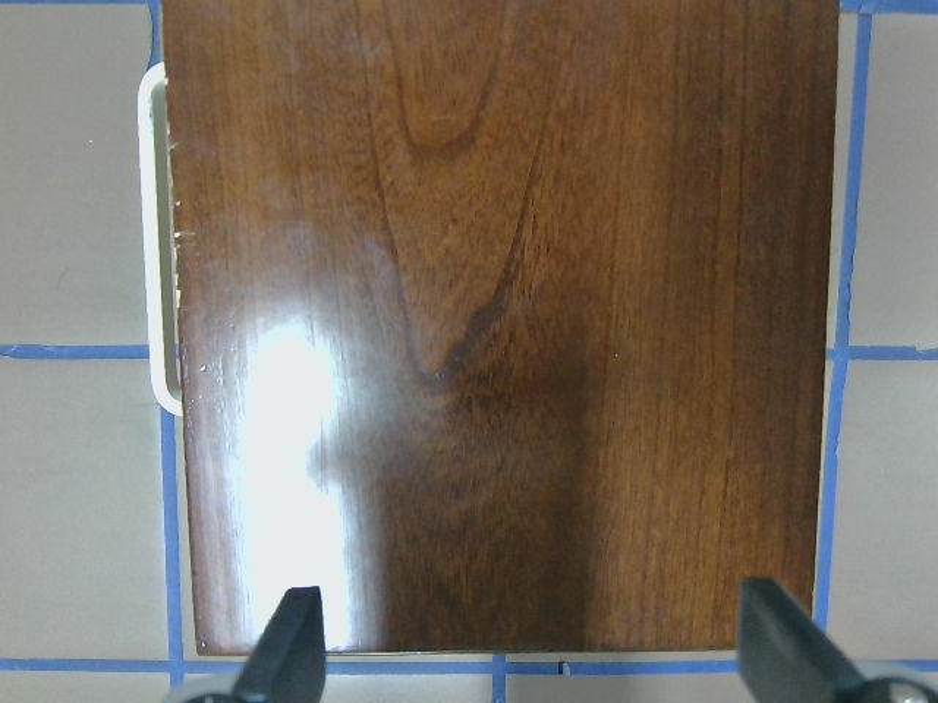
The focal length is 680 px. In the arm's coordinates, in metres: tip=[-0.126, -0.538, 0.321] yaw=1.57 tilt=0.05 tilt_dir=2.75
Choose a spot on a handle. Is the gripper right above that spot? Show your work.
Handle: at (151, 95)
Going straight down, the gripper lands at: (500, 476)
Gap right in the image ≈ -0.155 m
Gap up in the image ≈ 0.170 m
Image right, in the arm's axes = (cos(yaw), sin(yaw)) = (cos(1.57), sin(1.57)) = (0.001, 1.000)
Image up, in the arm's axes = (-sin(yaw), cos(yaw)) = (-1.000, 0.001)
Move = gap right × image right + gap up × image up = -0.155 × (0.001, 1.000) + 0.170 × (-1.000, 0.001) = (-0.170, -0.155) m
Goal = tip + move = (-0.126, -0.538) + (-0.170, -0.155) = (-0.296, -0.693) m
Distance to move = √((-0.170)² + (-0.155)²) = 0.230 m
Lined up (within 0.02 m)? 0.230 ≥ 0.02, so no
